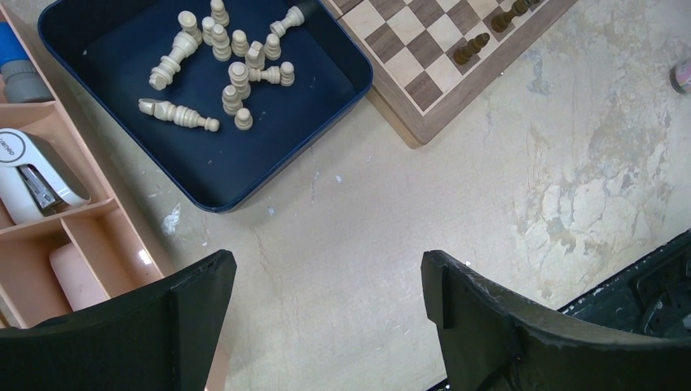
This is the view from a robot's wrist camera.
sideways offset the board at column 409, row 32 vs gripper
0.066 m right
Depth of the board from the viewer?
0.343 m
Along the approach vector, what's the offset from the TCP to the dark brown pawn at column 471, row 49?
0.248 m
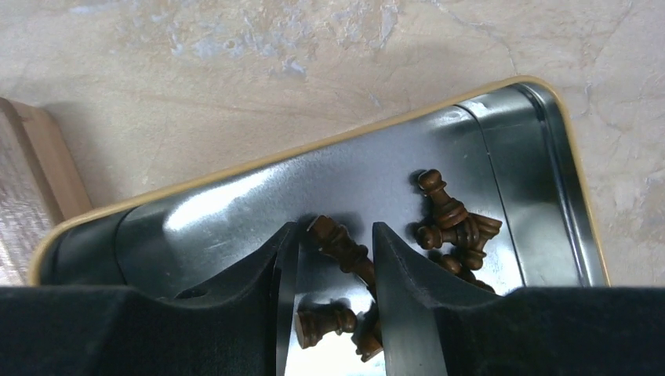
sideways offset the dark brown pawn at column 331, row 319 vs gripper
0.002 m left
Depth of the dark brown pawn at column 331, row 319 from the viewer?
0.160 m
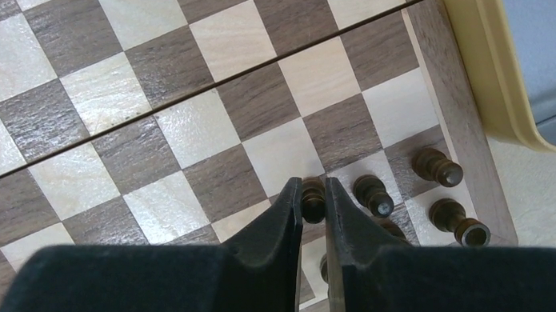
sideways offset the chessboard at column 192, row 77 vs gripper
0.055 m left
Depth of the chessboard at column 192, row 77 from the viewer?
0.156 m
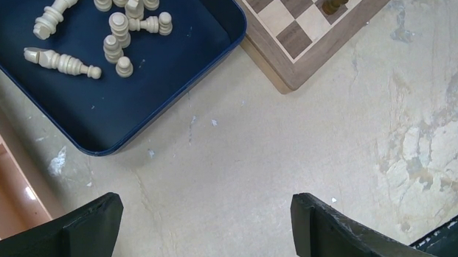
sideways offset the dark brown pawn at column 331, row 5 vs gripper
0.118 m right
Depth of the board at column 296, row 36 from the viewer?
0.331 m
